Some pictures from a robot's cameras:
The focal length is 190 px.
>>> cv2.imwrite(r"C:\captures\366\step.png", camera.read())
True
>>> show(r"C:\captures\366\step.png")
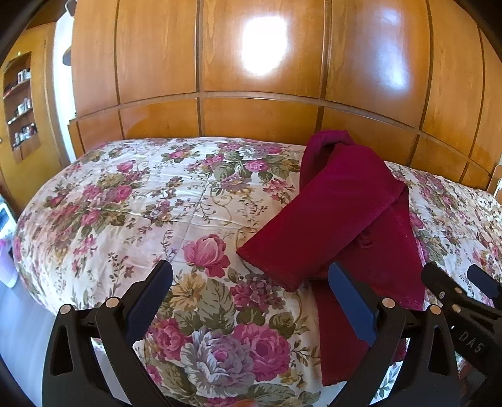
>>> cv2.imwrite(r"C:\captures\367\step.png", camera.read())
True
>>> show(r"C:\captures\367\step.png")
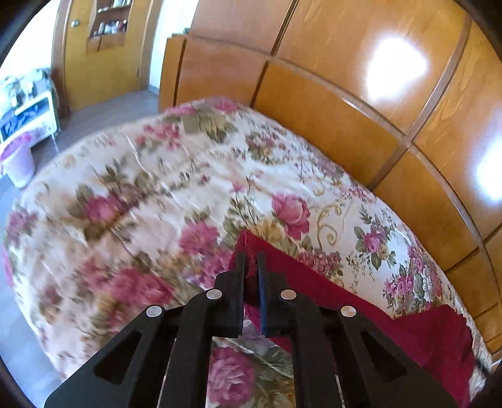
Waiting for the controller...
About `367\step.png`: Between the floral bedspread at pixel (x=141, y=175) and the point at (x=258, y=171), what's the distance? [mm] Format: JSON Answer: {"value_mm": 153}
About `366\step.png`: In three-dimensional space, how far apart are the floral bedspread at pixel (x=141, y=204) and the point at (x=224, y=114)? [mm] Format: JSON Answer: {"value_mm": 420}
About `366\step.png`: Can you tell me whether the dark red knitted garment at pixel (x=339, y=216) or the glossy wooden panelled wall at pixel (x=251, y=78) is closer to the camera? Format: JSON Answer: {"value": "dark red knitted garment"}
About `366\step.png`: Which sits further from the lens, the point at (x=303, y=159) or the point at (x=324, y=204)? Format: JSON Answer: {"value": "point at (x=303, y=159)"}
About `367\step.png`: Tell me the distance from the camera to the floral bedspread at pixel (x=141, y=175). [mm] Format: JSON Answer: {"value_mm": 196}
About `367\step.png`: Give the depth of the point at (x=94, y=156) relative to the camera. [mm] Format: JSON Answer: {"value_mm": 165}
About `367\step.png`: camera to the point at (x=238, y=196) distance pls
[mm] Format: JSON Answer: {"value_mm": 229}
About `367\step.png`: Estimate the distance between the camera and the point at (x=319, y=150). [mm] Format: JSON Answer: {"value_mm": 447}
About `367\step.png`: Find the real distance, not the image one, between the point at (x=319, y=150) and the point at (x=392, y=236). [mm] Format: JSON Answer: {"value_mm": 273}
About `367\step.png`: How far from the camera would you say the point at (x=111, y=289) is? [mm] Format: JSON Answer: {"value_mm": 123}
